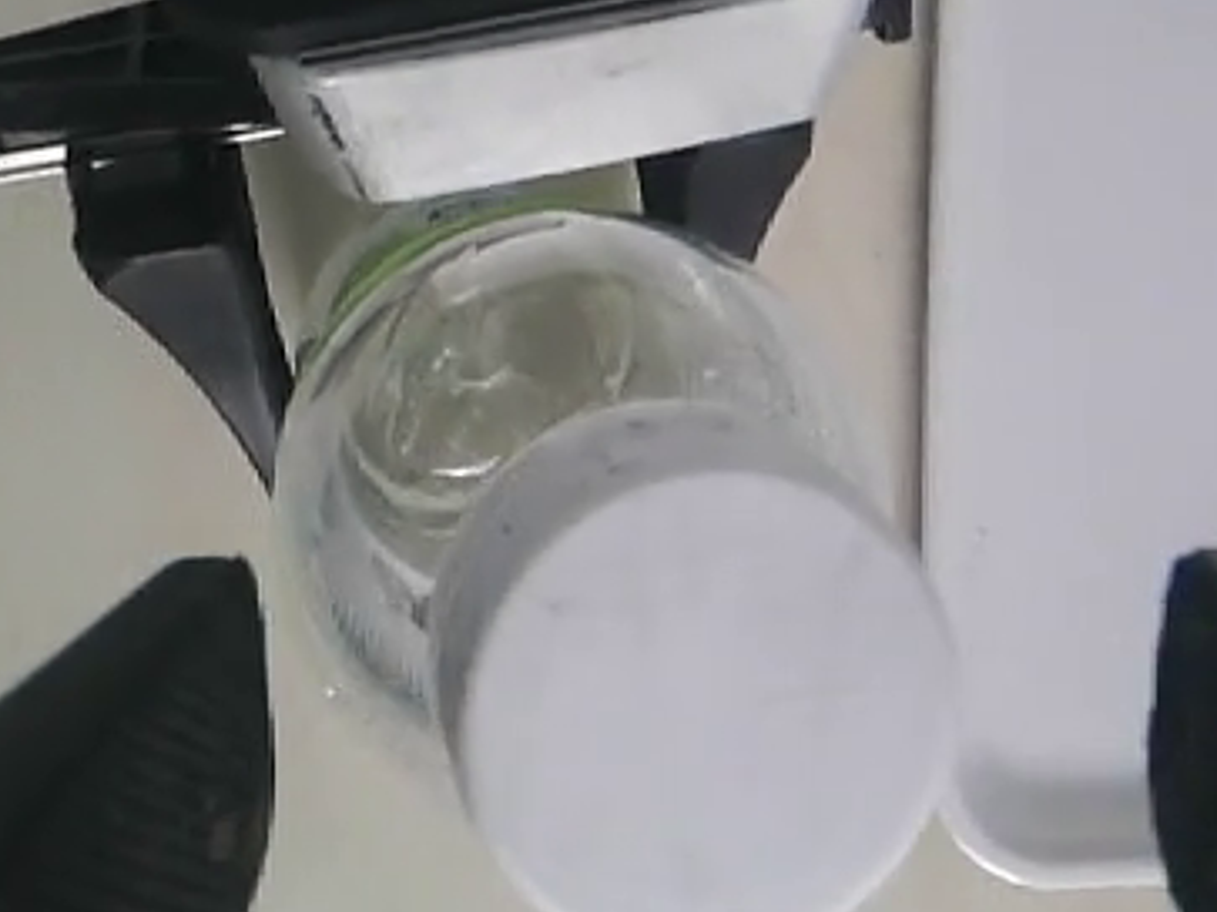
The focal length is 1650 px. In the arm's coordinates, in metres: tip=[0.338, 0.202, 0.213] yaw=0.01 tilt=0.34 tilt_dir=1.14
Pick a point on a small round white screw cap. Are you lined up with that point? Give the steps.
Small round white screw cap: pixel (699, 729)
Spot straight below the gripper: (720, 680)
Error right in the picture ≈ -0.002 m
Error up in the picture ≈ -0.004 m
Picture right, in the arm's axes = (cos(yaw), sin(yaw)) = (cos(0.01), sin(0.01)) = (1.000, 0.010)
Picture up, in the arm's axes = (-sin(yaw), cos(yaw)) = (-0.010, 1.000)
Move = error right × picture right + error up × picture up = -0.002 × (1.000, 0.010) + (-0.004) × (-0.010, 1.000) = (-0.002, -0.004) m
New position = tip + move = (0.338, 0.202) + (-0.002, -0.004) = (0.336, 0.198) m
Length of the move = √((-0.002)² + (-0.004)²) = 0.004 m
Lined up (within 0.02 m)? 0.004 < 0.02, so yes
